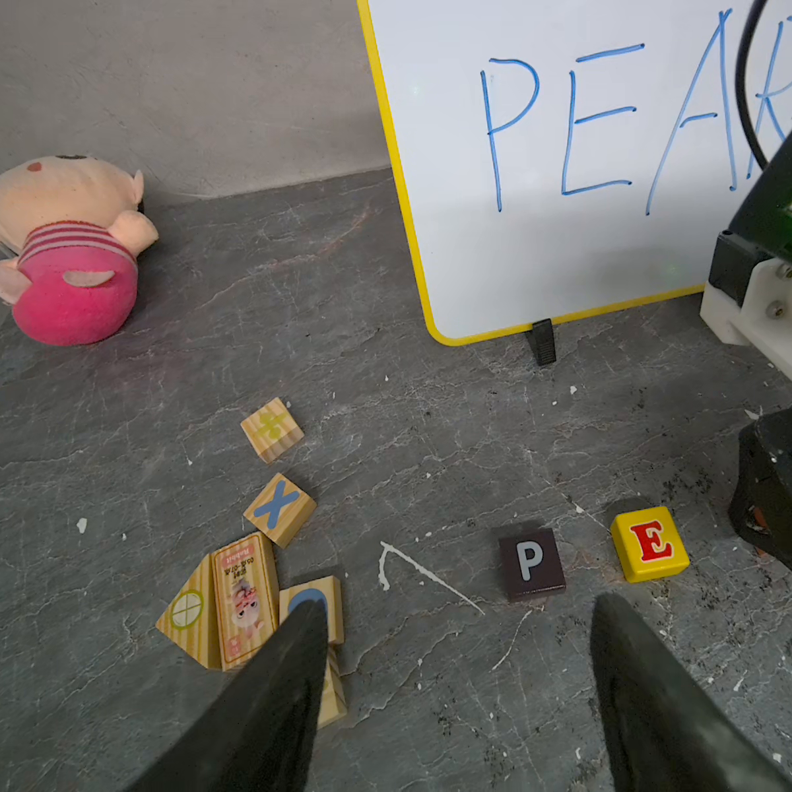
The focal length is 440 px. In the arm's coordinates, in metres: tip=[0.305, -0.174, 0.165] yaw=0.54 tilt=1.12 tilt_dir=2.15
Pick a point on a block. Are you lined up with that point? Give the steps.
Block: at (646, 537)
Going straight down, the gripper lands at: (485, 691)
Gap right in the picture ~ 0.087 m
Gap up in the picture ~ 0.060 m
Picture right, in the arm's axes = (cos(yaw), sin(yaw)) = (cos(0.54), sin(0.54)) = (0.858, 0.514)
Picture up, in the arm's axes = (-sin(yaw), cos(yaw)) = (-0.514, 0.858)
Move = gap right * picture right + gap up * picture up = 0.087 * (0.858, 0.514) + 0.060 * (-0.514, 0.858) = (0.044, 0.096) m
Target = tip + move = (0.305, -0.174) + (0.044, 0.096) = (0.349, -0.078) m
Distance to move = sqrt(0.044**2 + 0.096**2) = 0.106 m
Lined up (within 0.02 m)? 0.106 >= 0.02, so no
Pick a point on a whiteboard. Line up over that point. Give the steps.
Whiteboard: at (580, 235)
Going straight down, the gripper lands at: (485, 691)
Gap right in the picture ~ 0.074 m
Gap up in the picture ~ 0.224 m
Picture right, in the arm's axes = (cos(yaw), sin(yaw)) = (cos(0.54), sin(0.54)) = (0.858, 0.514)
Picture up, in the arm's axes = (-sin(yaw), cos(yaw)) = (-0.514, 0.858)
Move = gap right * picture right + gap up * picture up = 0.074 * (0.858, 0.514) + 0.224 * (-0.514, 0.858) = (-0.052, 0.230) m
Target = tip + move = (0.305, -0.174) + (-0.052, 0.230) = (0.253, 0.056) m
Distance to move = sqrt((-0.052)**2 + 0.230**2) = 0.236 m
Lined up to begin with (within 0.02 m)? 0.236 >= 0.02, so no
